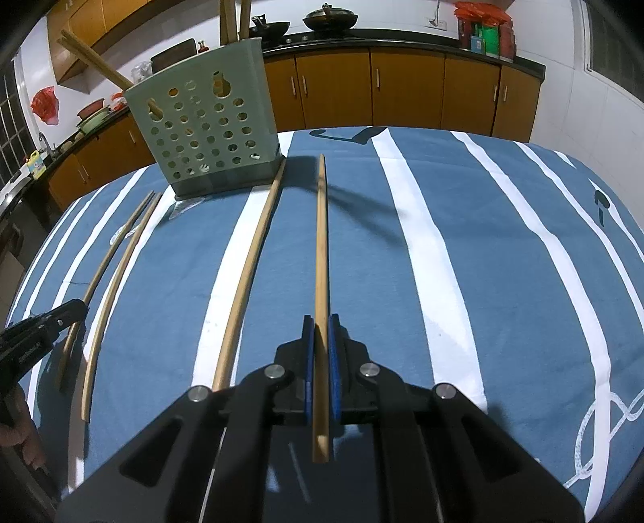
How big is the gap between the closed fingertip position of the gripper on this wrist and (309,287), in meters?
0.032

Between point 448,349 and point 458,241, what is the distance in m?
0.086

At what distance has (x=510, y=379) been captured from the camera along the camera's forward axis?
96 millimetres

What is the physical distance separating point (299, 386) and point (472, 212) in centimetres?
19.8

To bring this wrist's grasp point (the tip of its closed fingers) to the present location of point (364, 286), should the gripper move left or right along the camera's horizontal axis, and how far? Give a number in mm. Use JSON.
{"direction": "right", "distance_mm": 26}

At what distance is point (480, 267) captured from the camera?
0.146 metres

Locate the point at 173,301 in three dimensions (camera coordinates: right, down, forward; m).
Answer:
(-0.107, 0.029, 0.156)

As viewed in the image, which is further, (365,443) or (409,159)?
(409,159)

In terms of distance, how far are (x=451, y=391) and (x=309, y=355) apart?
0.052 metres

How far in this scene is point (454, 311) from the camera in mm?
129

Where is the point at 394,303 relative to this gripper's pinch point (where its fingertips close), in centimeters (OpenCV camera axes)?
(4.2, -1.2, 1.0)

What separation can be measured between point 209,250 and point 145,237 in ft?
0.319

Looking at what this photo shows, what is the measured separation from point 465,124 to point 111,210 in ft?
5.479

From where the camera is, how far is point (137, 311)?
15.3cm

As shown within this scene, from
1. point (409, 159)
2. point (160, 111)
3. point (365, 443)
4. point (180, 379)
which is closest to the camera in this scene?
point (365, 443)

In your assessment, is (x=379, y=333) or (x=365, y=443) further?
(x=379, y=333)

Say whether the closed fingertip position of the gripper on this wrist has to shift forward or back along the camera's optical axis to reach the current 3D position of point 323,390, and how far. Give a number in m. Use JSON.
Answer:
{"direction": "back", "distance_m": 0.023}

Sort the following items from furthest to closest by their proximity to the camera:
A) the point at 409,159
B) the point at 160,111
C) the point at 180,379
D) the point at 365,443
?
1. the point at 409,159
2. the point at 160,111
3. the point at 180,379
4. the point at 365,443

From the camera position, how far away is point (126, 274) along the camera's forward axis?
18.0cm

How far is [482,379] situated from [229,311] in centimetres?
15.5

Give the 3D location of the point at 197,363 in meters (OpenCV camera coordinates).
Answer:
(-0.073, 0.060, 0.126)

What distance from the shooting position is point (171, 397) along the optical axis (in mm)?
111

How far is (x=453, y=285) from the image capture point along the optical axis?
0.462 ft

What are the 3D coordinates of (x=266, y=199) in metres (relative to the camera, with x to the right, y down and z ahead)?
(-0.047, -0.056, 0.210)

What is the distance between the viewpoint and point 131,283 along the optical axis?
0.172 meters

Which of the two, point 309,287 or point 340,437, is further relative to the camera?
point 309,287

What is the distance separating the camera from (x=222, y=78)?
147 millimetres
